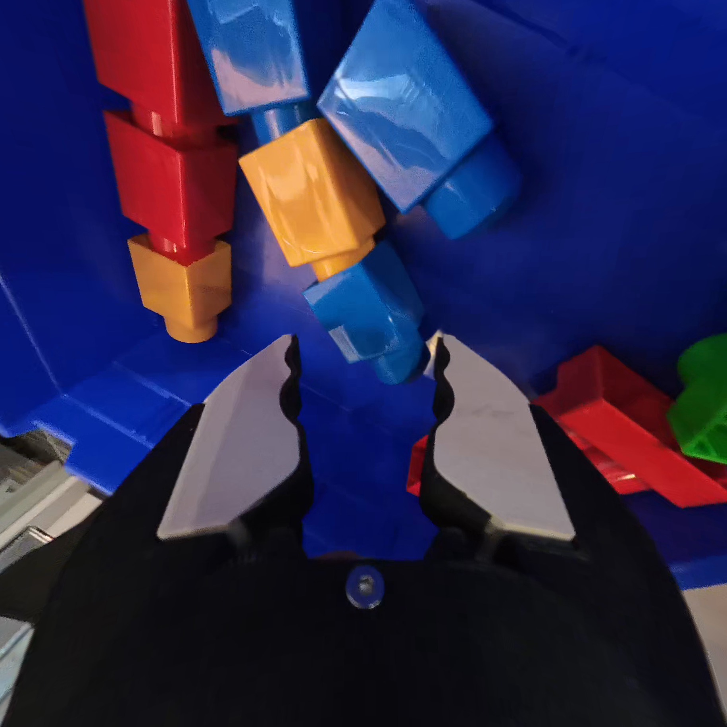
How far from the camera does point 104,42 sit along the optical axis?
0.319 ft

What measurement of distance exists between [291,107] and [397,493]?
183mm

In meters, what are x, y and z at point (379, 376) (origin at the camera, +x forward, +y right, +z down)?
(0.145, 0.007, 0.006)

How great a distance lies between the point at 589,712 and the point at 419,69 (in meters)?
0.119

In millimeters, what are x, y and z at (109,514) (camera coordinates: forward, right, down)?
(63, -50, 29)

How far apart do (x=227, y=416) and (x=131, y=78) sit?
0.110 m

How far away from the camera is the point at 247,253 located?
164 millimetres

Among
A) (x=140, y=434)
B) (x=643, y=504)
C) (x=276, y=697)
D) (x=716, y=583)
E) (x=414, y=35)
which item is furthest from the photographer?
(x=140, y=434)

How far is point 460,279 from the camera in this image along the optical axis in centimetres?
13.4

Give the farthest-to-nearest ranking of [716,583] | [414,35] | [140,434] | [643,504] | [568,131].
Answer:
[140,434]
[643,504]
[716,583]
[568,131]
[414,35]

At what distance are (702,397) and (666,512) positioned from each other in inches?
2.56

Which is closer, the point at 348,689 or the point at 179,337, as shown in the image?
the point at 348,689

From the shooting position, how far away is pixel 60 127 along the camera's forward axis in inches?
4.13

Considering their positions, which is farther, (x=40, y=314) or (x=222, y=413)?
(x=40, y=314)

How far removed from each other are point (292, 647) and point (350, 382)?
0.506ft

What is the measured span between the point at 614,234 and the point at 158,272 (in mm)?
184

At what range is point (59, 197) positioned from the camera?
0.115 meters

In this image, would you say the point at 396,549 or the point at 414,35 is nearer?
the point at 414,35

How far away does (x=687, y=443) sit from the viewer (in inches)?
3.95

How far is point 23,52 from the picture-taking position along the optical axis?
0.089m

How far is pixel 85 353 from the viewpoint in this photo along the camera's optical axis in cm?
16.0

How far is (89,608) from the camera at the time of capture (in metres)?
0.051

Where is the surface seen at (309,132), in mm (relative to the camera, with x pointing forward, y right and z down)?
(91, -15, -66)
